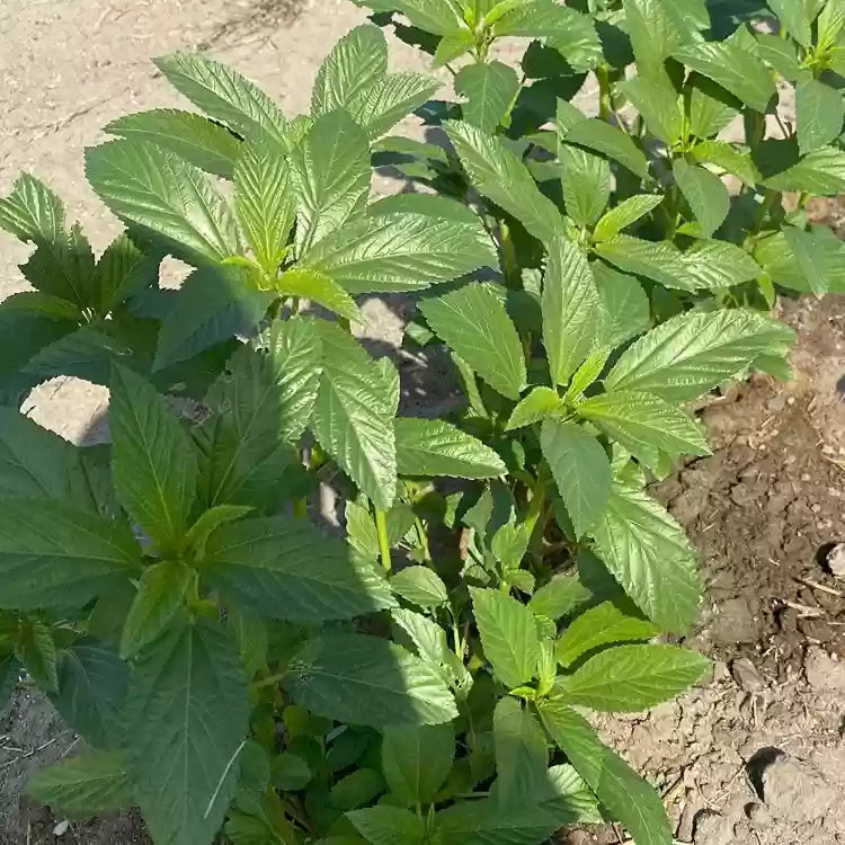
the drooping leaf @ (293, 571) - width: 4.3 cm.
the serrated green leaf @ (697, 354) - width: 4.3 cm.
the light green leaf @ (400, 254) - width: 3.8 cm.
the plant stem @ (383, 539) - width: 0.6 cm.
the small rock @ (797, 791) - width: 4.0 cm.
